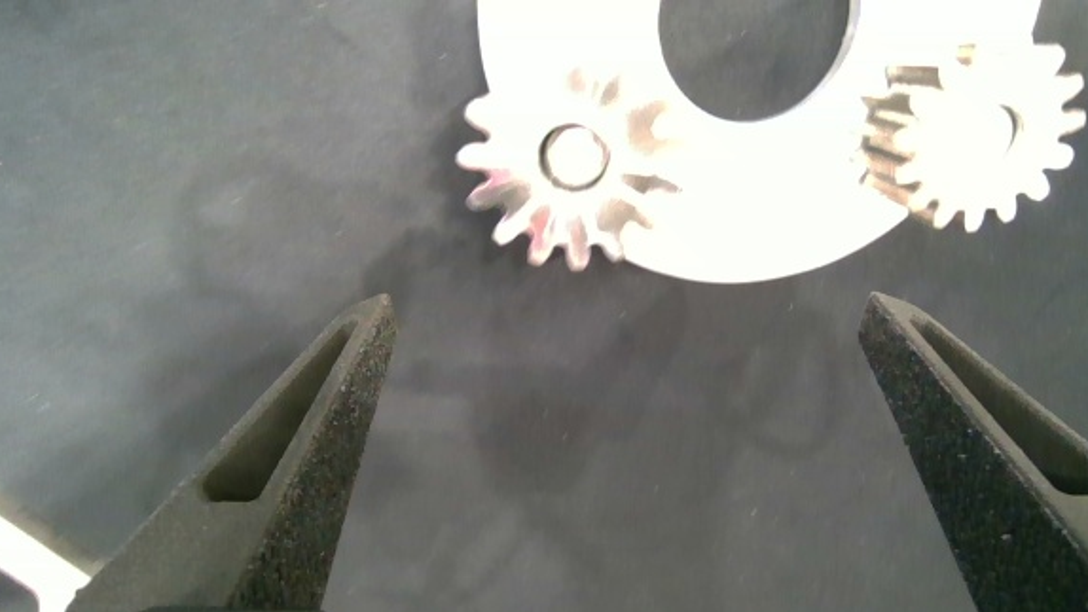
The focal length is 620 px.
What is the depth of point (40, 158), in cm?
17.2
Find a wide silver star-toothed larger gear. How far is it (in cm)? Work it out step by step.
Location: (973, 120)
Edge pixels: (971, 46), (977, 228)
Span in the image = √((977 - 971)² + (228 - 46)²) = 182 px
Actual span ≈ 4.0 cm
Depth = focal length · actual span / span in the image = 620 · 4.0 / 182 = 13.6 cm
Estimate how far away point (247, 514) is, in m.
0.07
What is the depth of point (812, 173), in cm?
16.7
